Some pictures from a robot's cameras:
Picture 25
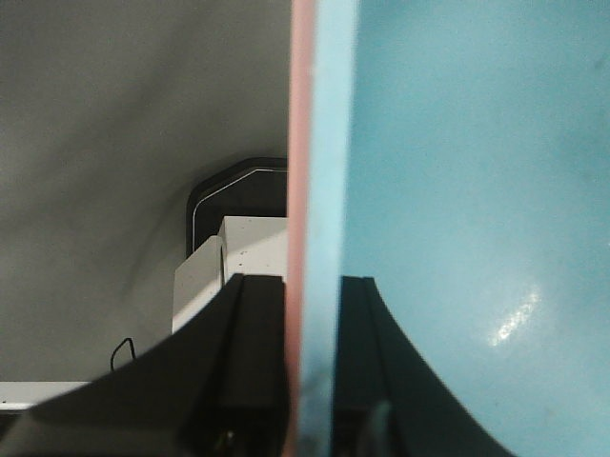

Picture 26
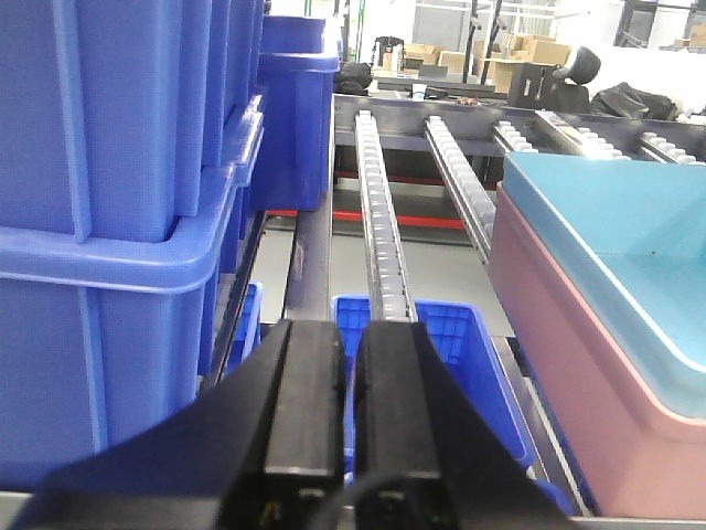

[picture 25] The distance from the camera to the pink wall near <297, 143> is 0.089 m.
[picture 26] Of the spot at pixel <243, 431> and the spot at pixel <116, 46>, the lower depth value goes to the spot at pixel <243, 431>.
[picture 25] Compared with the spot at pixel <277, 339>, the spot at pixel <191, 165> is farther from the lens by 0.945 m.
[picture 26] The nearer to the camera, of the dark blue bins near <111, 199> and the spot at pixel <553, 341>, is the dark blue bins near <111, 199>.
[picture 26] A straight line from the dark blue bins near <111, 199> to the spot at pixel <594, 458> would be 0.316 m long.
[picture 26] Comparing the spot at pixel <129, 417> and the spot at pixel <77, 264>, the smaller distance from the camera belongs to the spot at pixel <77, 264>.
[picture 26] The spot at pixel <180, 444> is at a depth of 0.070 m.
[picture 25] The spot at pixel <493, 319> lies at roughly 0.189 m from the camera.
